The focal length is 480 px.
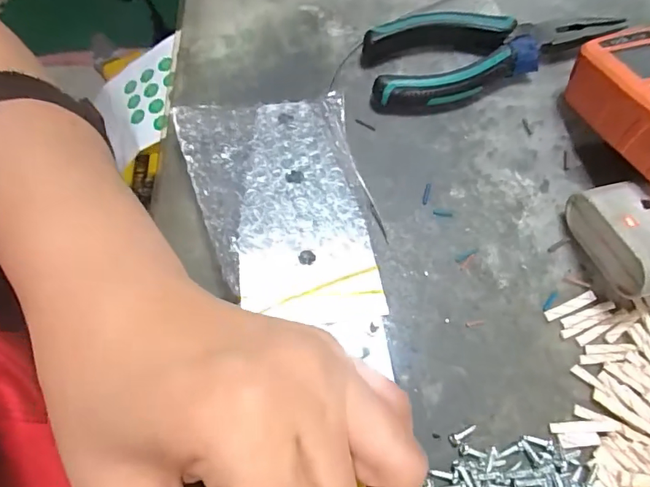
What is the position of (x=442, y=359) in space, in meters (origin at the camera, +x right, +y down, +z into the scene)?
(0.059, 0.059, 0.233)

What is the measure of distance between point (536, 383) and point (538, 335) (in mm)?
25

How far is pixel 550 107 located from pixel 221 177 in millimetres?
200

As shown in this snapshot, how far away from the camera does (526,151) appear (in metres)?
0.281

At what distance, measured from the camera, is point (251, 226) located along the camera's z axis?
22.7 centimetres

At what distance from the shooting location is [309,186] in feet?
0.806

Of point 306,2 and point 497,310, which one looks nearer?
point 497,310

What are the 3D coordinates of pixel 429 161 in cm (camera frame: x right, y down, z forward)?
(6.0, -4.6, 27.5)

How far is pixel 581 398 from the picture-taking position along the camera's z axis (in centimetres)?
22.5

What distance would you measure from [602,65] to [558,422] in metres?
0.185

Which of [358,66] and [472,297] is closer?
[472,297]

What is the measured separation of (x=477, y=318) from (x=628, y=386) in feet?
0.260

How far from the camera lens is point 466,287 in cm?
24.8

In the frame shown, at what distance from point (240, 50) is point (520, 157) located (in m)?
0.178

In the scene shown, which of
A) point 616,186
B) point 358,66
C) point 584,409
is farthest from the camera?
point 358,66

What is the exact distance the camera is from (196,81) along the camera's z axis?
0.293m

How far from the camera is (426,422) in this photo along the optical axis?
0.222m

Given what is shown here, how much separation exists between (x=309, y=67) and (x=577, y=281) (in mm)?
197

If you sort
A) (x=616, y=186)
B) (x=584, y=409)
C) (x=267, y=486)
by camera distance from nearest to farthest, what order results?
(x=267, y=486), (x=584, y=409), (x=616, y=186)

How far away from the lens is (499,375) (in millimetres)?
230

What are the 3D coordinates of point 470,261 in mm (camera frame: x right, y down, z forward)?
(78, 10, 253)

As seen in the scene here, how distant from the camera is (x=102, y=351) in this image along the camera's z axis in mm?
128

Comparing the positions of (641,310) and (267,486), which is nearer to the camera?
(267,486)
